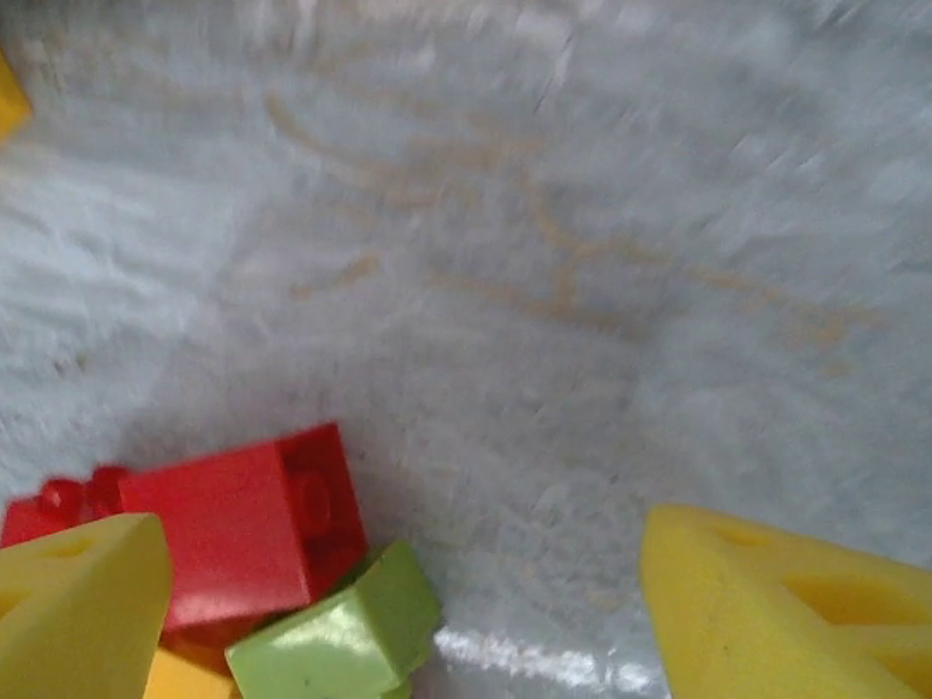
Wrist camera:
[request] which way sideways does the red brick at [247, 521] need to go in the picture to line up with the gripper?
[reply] Right.
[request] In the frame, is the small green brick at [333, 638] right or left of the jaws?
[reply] Left.
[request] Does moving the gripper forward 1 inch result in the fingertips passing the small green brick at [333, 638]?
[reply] Yep.
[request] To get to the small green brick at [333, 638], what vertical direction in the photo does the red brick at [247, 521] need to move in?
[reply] Down.
